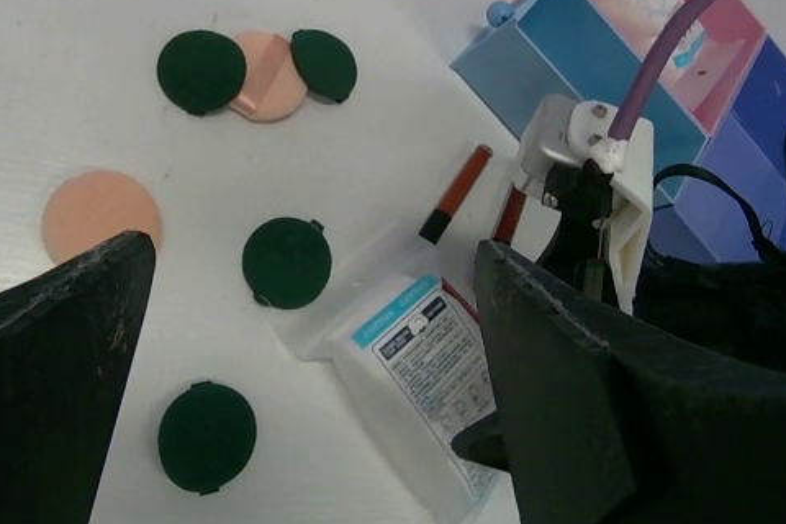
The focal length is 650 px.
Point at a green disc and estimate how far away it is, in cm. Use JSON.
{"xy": [207, 434], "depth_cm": 33.0}
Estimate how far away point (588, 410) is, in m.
0.081
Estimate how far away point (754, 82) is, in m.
0.562
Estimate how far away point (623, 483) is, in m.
0.071
